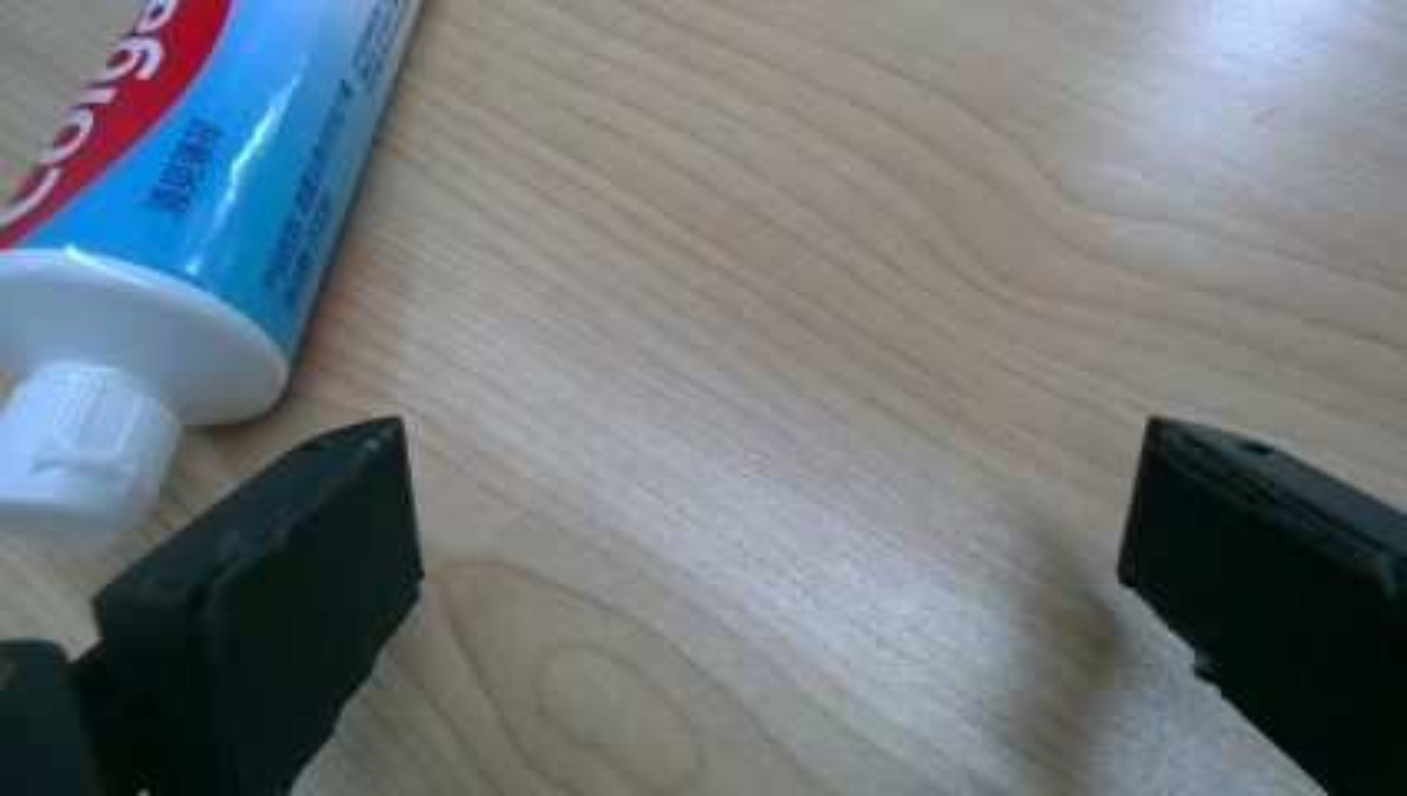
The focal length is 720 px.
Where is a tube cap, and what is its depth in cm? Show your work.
Pixel: (91, 436)
Edge pixels: (91, 373), (91, 542)
Span in pixels = 542 - 373 = 169 px
Physical span ≈ 2.1 cm
Distance = focal length * physical span / span in pixels = 720 * 2.1 / 169 = 8.9 cm
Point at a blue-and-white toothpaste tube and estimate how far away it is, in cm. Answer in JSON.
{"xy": [174, 217], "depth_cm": 9.3}
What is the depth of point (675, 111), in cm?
15.0
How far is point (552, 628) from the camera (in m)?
0.101
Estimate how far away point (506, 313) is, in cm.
12.7
